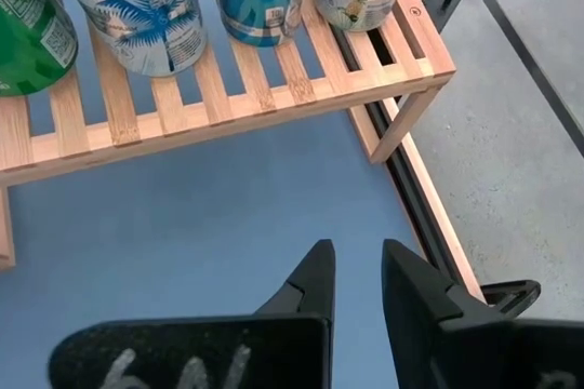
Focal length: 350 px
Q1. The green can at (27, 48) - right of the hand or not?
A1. no

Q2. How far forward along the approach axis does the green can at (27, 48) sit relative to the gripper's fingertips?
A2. 8.5 centimetres

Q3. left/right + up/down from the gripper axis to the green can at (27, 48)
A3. left 15.7 centimetres, up 6.4 centimetres

